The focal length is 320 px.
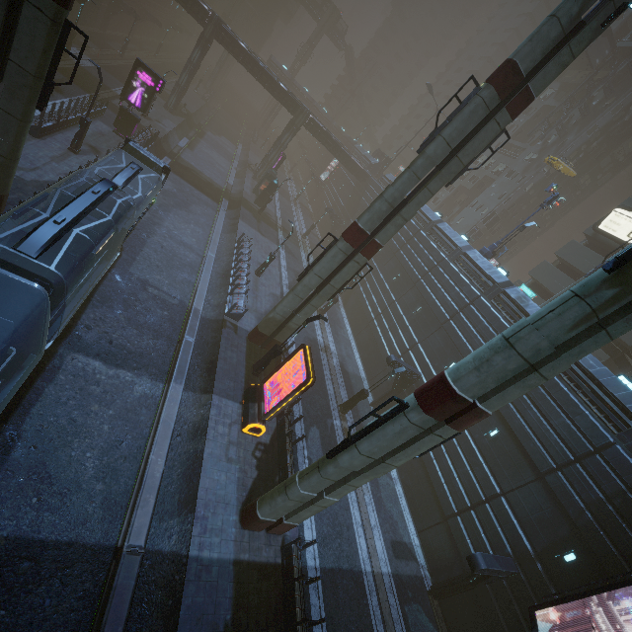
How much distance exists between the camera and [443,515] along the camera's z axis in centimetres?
1908

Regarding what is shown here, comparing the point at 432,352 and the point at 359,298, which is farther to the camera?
the point at 359,298

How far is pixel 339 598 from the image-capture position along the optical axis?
13477mm

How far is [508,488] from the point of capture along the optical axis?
56.8ft

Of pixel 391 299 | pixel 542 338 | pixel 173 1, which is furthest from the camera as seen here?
pixel 173 1

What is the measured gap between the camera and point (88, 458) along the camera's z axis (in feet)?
38.1

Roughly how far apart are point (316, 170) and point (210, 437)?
68.3 m

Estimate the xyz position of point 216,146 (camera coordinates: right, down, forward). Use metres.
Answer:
(-15.52, -26.48, 49.41)

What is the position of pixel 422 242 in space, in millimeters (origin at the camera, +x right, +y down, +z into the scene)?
(10760, -7457, 32031)

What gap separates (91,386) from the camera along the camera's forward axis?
13336mm

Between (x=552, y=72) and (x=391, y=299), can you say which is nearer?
(x=552, y=72)

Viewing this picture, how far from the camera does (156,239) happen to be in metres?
23.1

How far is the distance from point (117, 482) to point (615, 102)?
6166 cm

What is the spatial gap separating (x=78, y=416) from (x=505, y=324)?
24.2m

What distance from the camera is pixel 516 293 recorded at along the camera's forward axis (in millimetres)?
22750

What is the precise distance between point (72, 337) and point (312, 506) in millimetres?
12668

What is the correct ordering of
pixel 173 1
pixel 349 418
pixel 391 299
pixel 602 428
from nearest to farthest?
pixel 602 428, pixel 349 418, pixel 391 299, pixel 173 1

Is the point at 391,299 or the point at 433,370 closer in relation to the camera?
the point at 433,370

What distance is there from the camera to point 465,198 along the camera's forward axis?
2115 inches

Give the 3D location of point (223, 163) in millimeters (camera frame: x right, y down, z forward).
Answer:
(-13486, -22285, 46156)

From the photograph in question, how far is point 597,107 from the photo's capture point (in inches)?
1598

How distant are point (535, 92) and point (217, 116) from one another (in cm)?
6606

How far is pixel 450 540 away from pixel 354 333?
19591 millimetres
